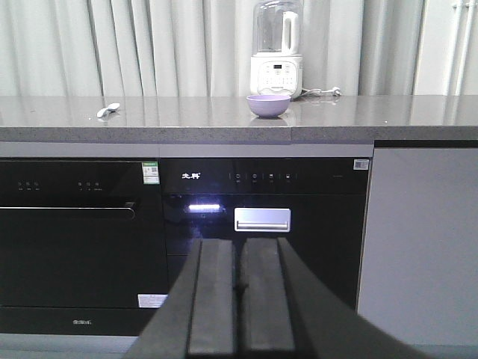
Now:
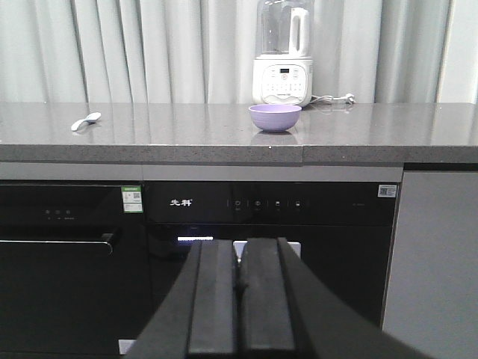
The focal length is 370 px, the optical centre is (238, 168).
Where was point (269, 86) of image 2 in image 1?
[264, 80]
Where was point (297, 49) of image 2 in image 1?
[289, 48]
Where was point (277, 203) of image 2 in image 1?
[271, 175]
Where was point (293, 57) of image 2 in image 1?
[285, 54]
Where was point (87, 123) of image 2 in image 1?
[109, 111]
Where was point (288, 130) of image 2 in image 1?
[280, 116]
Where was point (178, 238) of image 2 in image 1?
[189, 207]
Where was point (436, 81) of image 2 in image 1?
[412, 76]
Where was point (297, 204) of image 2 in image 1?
[287, 176]
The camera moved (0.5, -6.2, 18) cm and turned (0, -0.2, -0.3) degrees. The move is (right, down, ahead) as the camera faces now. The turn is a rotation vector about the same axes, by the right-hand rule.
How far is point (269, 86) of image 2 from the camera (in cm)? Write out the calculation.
Same point in image 1: (264, 80)
Lens distortion: small
Without the rotation = (264, 80) rotated by (0, 0.2, 0.3) degrees = (266, 80)
Parallax in y = 80 - 86 = -6 px, too small to triangulate
Estimated depth ≈ 122.3 cm
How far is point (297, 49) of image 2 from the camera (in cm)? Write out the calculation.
Same point in image 1: (289, 48)
Lens distortion: small
Without the rotation = (289, 48) rotated by (0, 0.2, 0.3) degrees = (291, 48)
Parallax in x = 291 - 297 = -6 px, too small to triangulate
Estimated depth ≈ 124.4 cm
